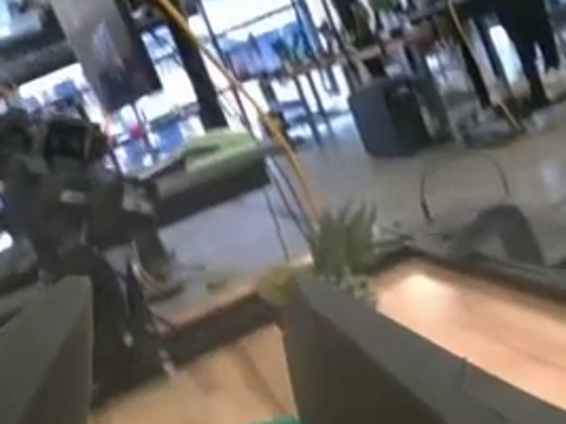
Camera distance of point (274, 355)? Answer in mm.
722 mm
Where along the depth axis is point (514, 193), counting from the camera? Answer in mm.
3665 mm
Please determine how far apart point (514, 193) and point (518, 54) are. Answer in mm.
1668 mm
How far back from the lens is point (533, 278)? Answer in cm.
67 cm
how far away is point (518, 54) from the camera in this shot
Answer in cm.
495 cm
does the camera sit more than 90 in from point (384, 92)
Yep
